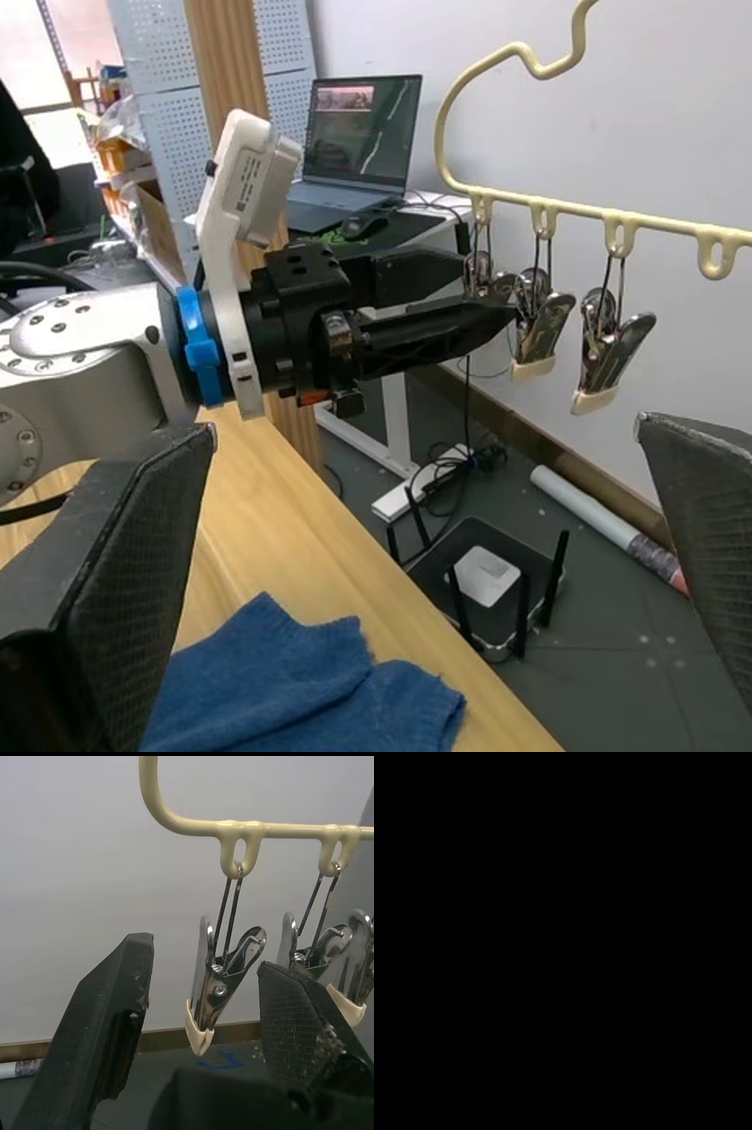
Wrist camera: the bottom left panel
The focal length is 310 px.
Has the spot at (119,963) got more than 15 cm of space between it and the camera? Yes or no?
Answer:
No
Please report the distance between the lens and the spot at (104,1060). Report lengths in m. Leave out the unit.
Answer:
0.062
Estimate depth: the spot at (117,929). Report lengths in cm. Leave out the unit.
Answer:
66.8
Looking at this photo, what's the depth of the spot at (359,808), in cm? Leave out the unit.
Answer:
69.0
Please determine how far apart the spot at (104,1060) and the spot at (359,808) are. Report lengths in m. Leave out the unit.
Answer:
0.819
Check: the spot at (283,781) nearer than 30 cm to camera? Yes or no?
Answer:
No
